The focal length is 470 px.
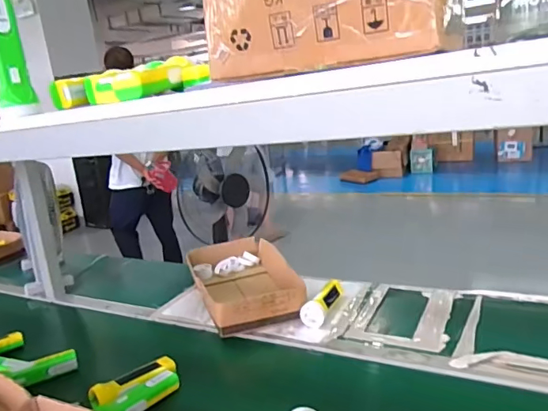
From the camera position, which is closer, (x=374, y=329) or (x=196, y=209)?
(x=374, y=329)

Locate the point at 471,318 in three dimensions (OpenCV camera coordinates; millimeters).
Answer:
(402, 230, 1005)

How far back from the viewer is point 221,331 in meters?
1.01

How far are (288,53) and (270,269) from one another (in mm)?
965

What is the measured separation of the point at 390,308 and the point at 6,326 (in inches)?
40.11

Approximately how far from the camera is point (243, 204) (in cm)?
174.3

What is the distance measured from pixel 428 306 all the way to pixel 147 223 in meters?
2.08

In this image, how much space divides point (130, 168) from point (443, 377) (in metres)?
2.08

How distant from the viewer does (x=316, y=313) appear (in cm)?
104.0

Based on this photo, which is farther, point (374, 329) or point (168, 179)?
point (168, 179)

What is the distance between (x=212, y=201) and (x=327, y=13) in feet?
4.43

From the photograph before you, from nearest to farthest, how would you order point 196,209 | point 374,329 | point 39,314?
point 374,329 < point 39,314 < point 196,209

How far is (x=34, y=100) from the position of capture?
61.7cm

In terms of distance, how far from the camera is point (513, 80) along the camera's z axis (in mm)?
336

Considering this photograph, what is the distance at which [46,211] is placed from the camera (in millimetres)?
1279

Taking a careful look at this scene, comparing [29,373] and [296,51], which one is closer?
[296,51]

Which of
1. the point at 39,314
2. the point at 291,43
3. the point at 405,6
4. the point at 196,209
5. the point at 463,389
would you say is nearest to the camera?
the point at 405,6

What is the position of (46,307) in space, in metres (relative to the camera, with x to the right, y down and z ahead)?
(-0.677, 0.302, 1.366)

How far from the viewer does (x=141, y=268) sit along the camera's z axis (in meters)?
1.84

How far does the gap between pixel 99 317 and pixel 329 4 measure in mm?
1334

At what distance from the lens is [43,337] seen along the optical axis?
1.36 metres

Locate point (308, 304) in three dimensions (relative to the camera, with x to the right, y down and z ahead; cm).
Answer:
(7.3, 21.8, 105.2)

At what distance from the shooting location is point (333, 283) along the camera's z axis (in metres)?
1.16
